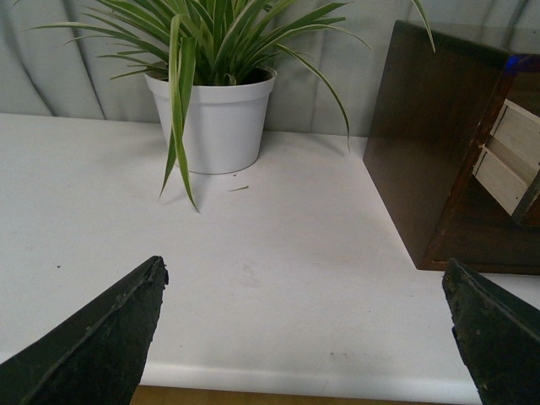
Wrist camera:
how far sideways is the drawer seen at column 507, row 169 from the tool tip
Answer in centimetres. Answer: Right: 16.7 centimetres
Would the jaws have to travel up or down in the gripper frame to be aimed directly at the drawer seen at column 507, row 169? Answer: Down
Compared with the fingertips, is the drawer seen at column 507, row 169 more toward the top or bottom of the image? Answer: Top
